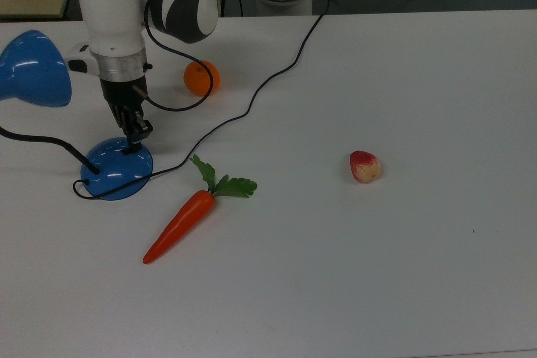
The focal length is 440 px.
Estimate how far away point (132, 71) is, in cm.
74.3
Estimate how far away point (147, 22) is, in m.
0.751
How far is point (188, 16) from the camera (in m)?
0.716
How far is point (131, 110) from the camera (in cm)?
79.9
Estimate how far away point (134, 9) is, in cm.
69.0
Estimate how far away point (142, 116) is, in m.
0.815
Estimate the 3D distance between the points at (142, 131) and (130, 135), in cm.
6.0
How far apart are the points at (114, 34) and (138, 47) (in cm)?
4.9
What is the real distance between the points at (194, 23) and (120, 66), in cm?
14.0
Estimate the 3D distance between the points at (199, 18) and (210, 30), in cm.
3.8
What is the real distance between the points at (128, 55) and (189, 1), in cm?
13.3
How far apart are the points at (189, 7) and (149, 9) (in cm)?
7.2
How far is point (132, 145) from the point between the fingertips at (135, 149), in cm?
2.3
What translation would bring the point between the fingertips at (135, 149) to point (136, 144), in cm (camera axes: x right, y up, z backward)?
1.2, 0.7, 2.4
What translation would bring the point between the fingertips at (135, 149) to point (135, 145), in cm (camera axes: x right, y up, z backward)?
0.9, 0.6, 2.5
